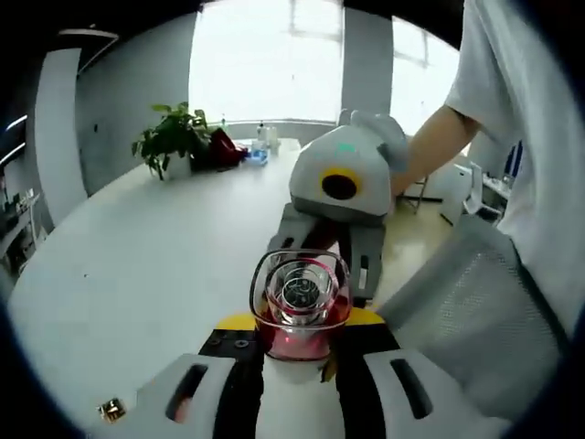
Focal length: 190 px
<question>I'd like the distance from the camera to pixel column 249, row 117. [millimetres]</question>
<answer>That's 2003mm.</answer>
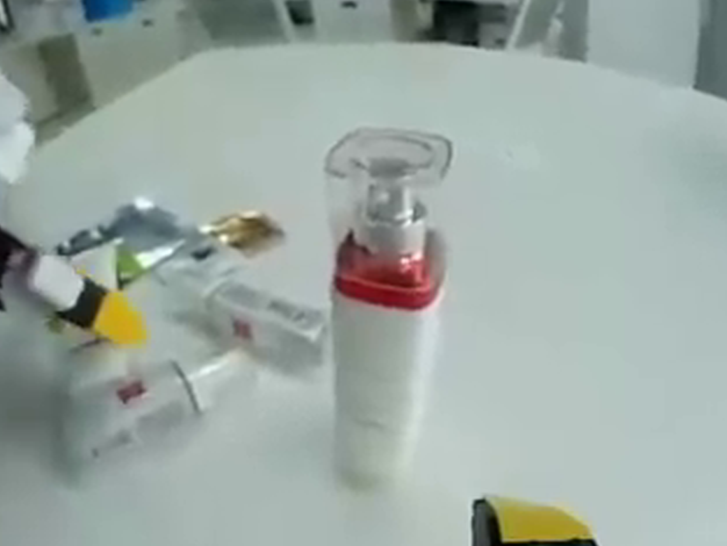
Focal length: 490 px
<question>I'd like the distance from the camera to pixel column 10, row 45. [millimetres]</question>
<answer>That's 2567mm.</answer>
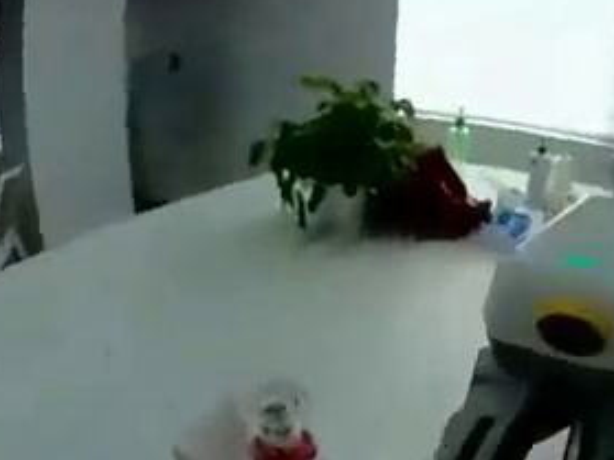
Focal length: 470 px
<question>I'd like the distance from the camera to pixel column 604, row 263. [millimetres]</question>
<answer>That's 117mm.</answer>
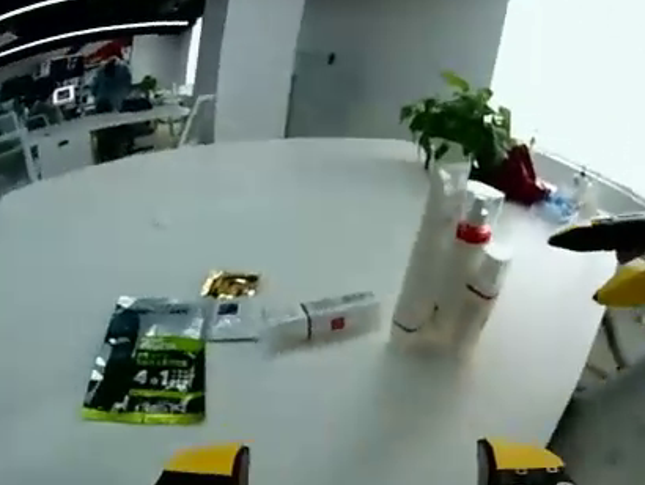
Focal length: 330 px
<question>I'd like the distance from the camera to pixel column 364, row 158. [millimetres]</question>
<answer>That's 1114mm.</answer>
